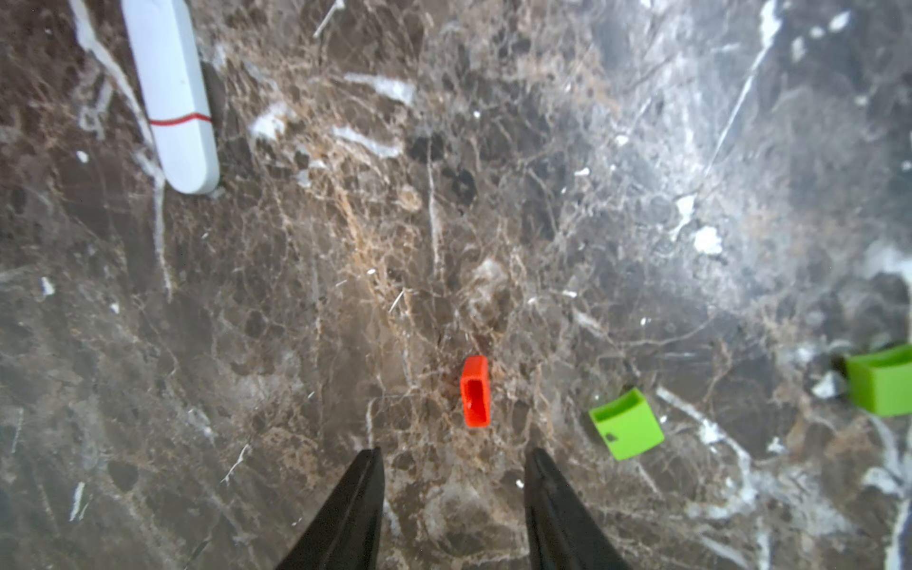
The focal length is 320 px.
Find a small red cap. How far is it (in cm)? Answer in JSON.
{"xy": [476, 393], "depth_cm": 11.6}
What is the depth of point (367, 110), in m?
0.104
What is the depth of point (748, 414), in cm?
11.1
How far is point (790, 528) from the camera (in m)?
0.118
